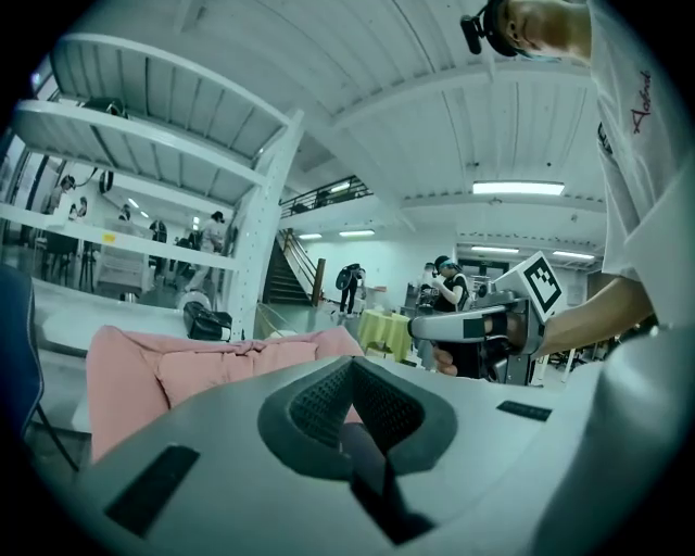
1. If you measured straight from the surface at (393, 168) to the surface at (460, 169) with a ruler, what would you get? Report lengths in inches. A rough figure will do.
40 inches
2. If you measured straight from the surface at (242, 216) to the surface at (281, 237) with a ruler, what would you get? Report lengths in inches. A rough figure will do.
184 inches
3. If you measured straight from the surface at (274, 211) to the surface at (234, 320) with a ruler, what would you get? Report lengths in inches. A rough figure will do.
36 inches
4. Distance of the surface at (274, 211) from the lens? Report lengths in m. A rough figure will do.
1.19 meters.
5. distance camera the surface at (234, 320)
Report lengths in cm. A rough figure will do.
Maybe 66 centimeters.
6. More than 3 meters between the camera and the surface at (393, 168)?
no
